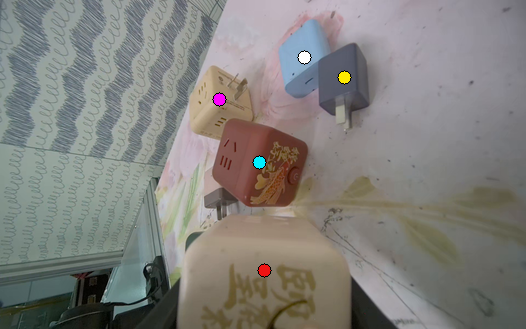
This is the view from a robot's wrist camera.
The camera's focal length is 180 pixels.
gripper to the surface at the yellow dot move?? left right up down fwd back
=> Right: 5 cm, up: 8 cm, forward: 7 cm.
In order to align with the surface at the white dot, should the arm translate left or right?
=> Right.
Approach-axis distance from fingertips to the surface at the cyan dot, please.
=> 5 cm.
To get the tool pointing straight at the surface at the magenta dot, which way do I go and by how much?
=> Left: 4 cm, up: 5 cm.
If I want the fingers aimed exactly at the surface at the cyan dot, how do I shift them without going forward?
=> Left: 0 cm, up: 3 cm.
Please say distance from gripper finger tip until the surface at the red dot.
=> 4 cm.
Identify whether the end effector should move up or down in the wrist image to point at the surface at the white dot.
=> Up.
